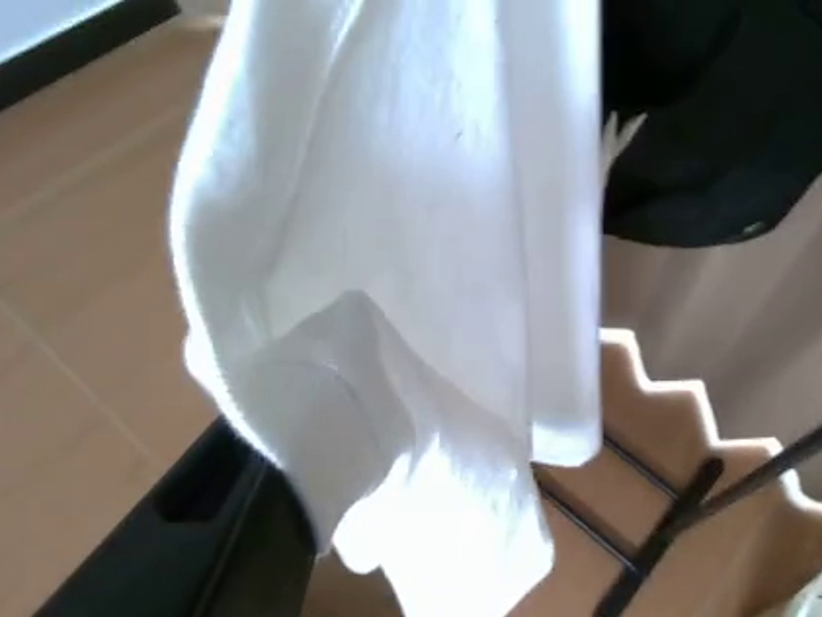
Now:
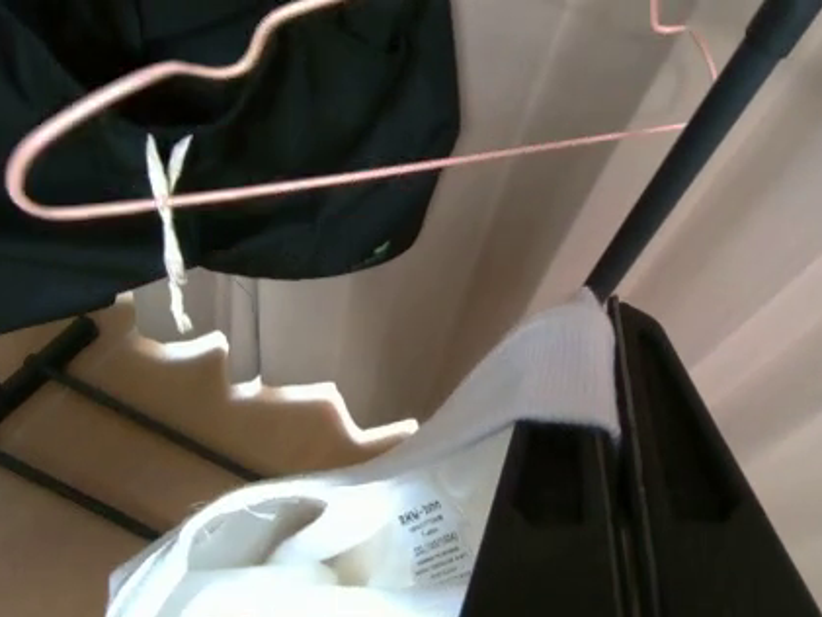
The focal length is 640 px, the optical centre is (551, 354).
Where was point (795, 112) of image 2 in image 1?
out of view
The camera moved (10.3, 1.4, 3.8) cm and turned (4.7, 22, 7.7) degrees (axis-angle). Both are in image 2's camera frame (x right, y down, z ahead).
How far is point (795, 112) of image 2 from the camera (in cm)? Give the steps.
Match in image 1: out of view, so can't triangulate
Depth by eye ≈ 59.9 cm
